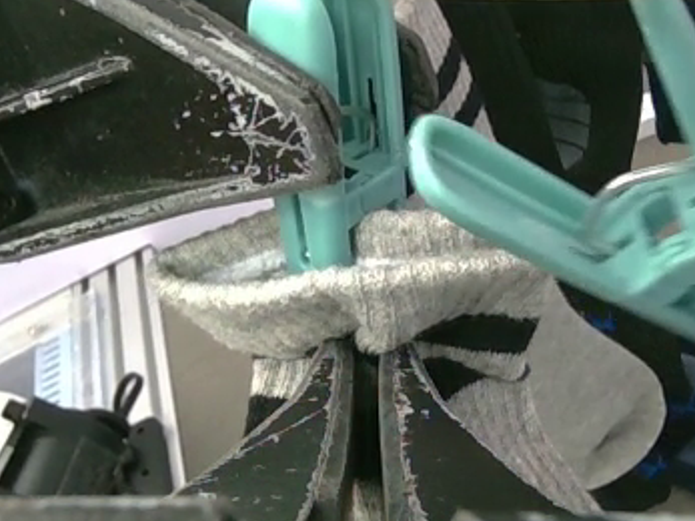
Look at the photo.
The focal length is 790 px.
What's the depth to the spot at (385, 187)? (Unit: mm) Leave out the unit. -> 125
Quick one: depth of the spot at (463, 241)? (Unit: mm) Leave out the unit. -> 124
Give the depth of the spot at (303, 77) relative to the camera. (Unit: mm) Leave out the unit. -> 106
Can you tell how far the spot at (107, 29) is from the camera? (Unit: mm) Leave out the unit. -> 112
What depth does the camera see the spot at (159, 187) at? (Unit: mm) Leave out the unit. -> 124
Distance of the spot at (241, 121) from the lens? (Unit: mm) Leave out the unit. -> 110
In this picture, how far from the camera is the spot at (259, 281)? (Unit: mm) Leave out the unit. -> 130
